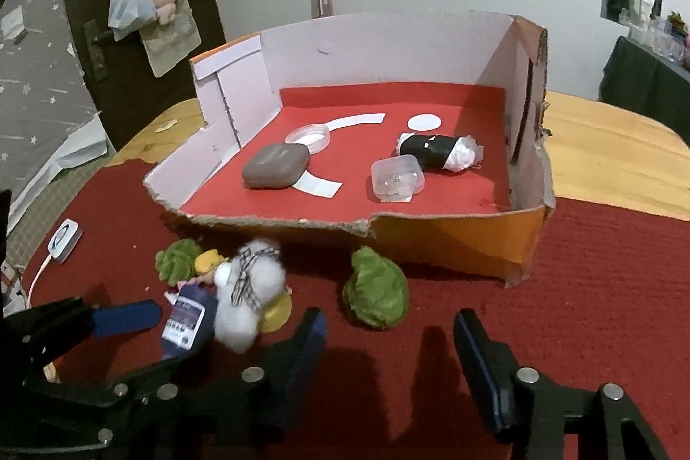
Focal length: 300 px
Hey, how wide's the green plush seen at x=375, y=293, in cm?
2.9 cm
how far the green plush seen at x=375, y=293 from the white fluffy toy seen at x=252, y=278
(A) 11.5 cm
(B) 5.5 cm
(B)
